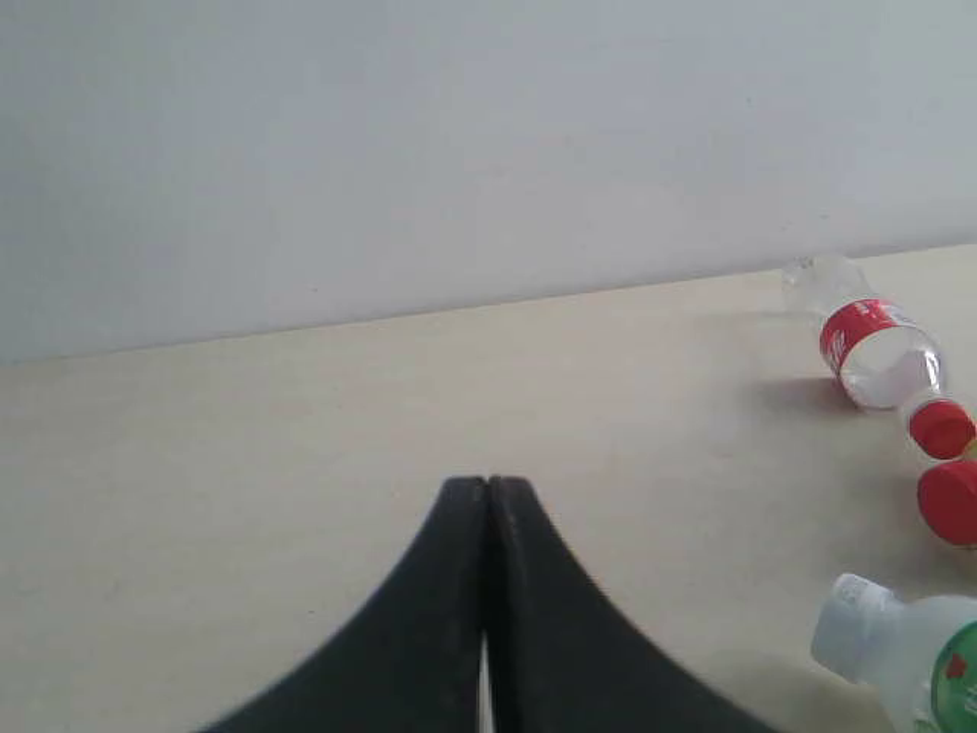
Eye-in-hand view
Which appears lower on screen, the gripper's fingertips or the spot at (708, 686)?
The spot at (708, 686).
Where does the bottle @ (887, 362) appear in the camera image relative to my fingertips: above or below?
Above.
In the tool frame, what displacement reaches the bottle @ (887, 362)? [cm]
25.1 cm to the right, then 11.3 cm down, then 33.9 cm forward.
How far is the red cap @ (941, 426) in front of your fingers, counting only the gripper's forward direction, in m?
0.257 m.
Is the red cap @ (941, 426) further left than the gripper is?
No.
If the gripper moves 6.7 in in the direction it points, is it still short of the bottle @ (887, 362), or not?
Yes.
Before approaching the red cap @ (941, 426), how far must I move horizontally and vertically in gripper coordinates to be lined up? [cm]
23.9 cm to the right, then 11.5 cm down.
